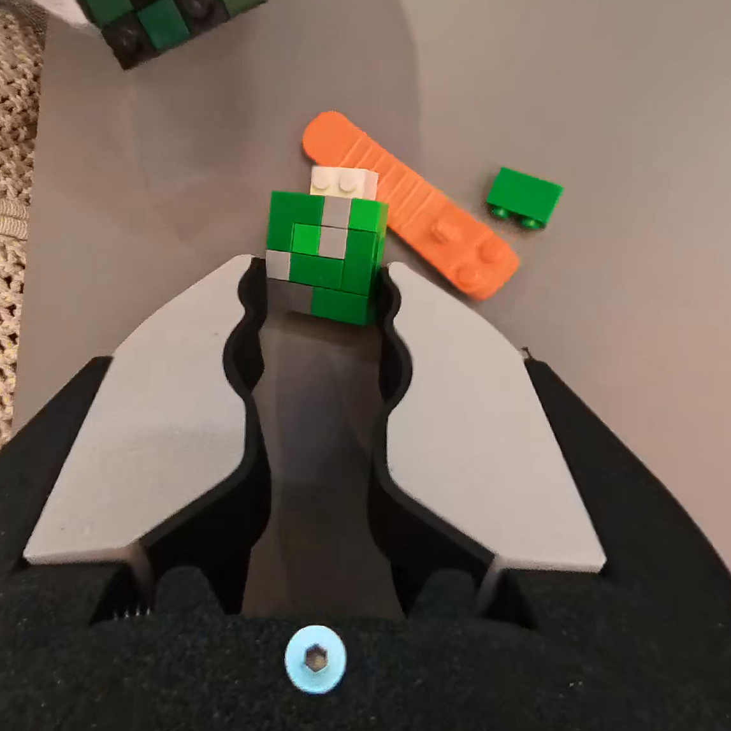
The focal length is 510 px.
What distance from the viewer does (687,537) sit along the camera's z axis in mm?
71

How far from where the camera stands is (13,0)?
282 mm

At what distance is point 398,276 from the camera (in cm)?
11.7

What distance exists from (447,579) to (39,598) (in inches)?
1.82

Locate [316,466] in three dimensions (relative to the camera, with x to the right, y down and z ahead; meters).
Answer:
(-0.015, 0.029, 0.155)

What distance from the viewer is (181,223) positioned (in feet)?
0.541

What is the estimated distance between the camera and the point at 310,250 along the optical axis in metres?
0.130

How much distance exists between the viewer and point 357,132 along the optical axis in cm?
14.0

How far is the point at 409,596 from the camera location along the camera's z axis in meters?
0.148

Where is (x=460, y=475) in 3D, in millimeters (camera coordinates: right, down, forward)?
(13, 15, 76)

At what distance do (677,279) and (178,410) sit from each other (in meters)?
0.117

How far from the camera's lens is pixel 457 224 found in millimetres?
133

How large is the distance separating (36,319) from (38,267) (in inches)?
0.79

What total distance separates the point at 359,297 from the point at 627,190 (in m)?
0.072

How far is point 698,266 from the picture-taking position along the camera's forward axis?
127mm

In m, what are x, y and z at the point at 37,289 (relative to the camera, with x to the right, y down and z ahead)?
(-0.125, -0.029, 0.183)
